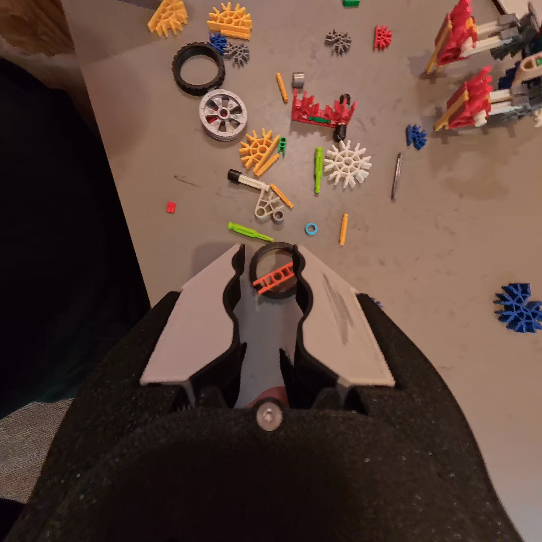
Question: Is point (491, 458) or point (329, 284) the nearer one?
Answer: point (329, 284)

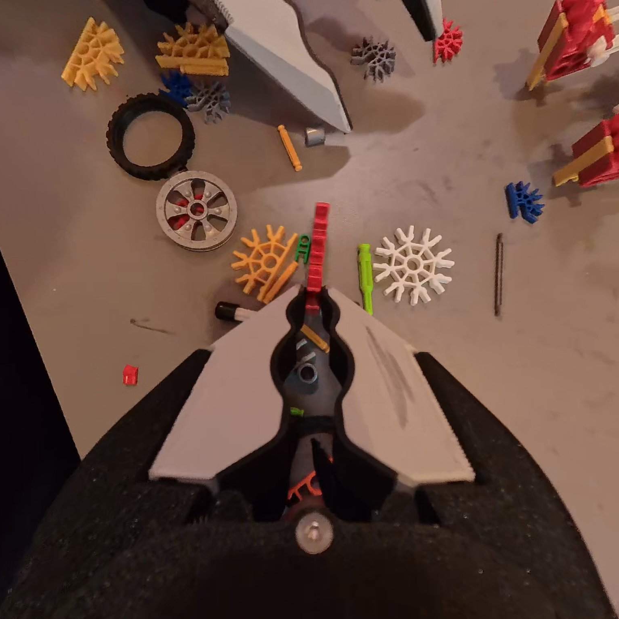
Question: Is point (411, 472) or point (235, 29) the nearer one?
Answer: point (411, 472)

